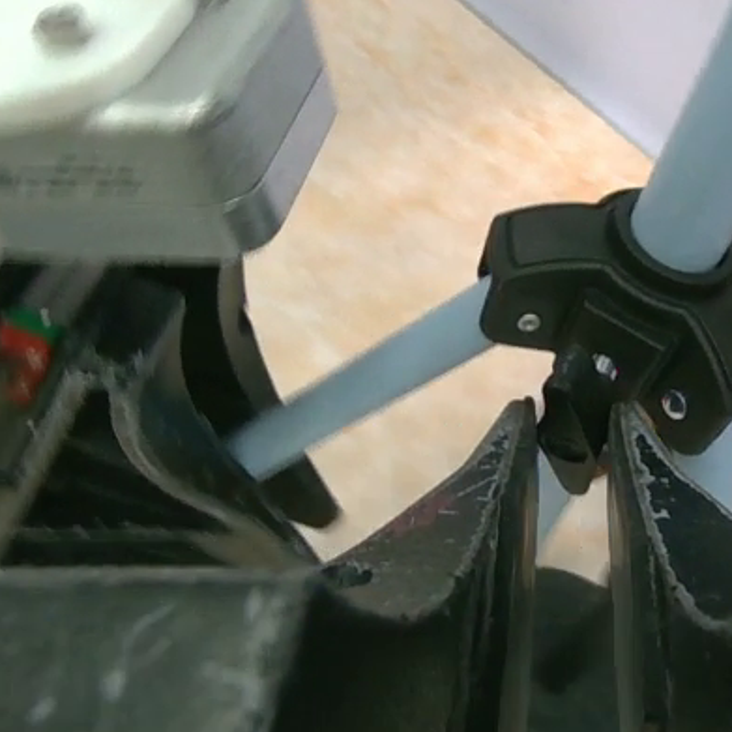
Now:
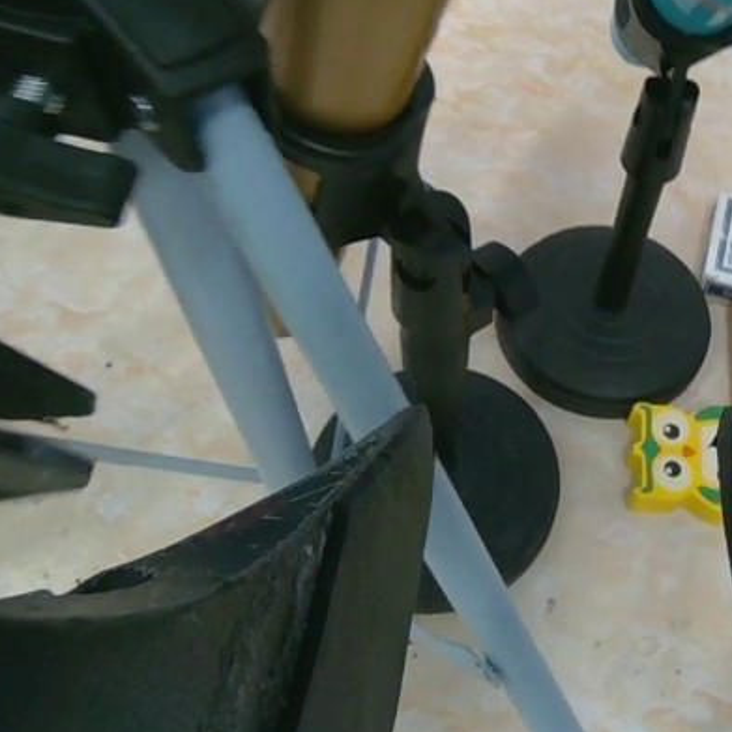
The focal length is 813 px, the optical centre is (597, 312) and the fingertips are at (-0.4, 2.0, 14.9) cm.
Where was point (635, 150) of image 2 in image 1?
out of view
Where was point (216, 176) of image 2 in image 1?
[700, 461]
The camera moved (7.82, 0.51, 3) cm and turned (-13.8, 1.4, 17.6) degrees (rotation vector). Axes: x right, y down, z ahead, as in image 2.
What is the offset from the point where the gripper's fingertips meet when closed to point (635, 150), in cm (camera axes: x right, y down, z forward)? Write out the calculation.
Match in image 1: out of view, so can't triangulate
Estimated depth ≈ 30.7 cm
Right of the camera = (x - centre x) × depth / focal length = (635 - 597) × 30.7 / 813 = 1.4 cm
Down from the camera = (y - centre y) × depth / focal length = (150 - 312) × 30.7 / 813 = -6.1 cm
From the fingertips = (right, down, depth) - fingertips = (1.4, -6.1, 30.7) - (-0.4, 2.0, 14.9) = (1.8, -8.1, 15.8) cm
Between the fingers? no
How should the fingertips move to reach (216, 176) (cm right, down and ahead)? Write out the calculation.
Match in image 1: (700, 461)
Lens distortion: small
Corrected for the turn = (700, 461) rotated by (13.8, -1.4, -17.6) degrees = (689, 232)
Parallax in x = 689 - 216 = 473 px
Pixels from centre = 689 - 597 = 92 px
Depth = (focal length × move right - pixels from centre × move ahead) / parallax = (813 × 7.82 - 92 × 3) / 473 = (6357.66 - 276) / 473 = 6081.66 / 473 = 12.9 cm
Right of the camera = (x - centre x) × depth / focal length = (216 - 597) × 12.9 / 813 = -6.0 cm
Down from the camera = (y - centre y) × depth / focal length = (176 - 312) × 12.9 / 813 = -2.2 cm
From the fingertips = (right, down, depth) - fingertips = (-6.0, -2.2, 12.9) - (-0.4, 2.0, 14.9) = (-5.6, -4.2, -2.0) cm
Between the fingers? no
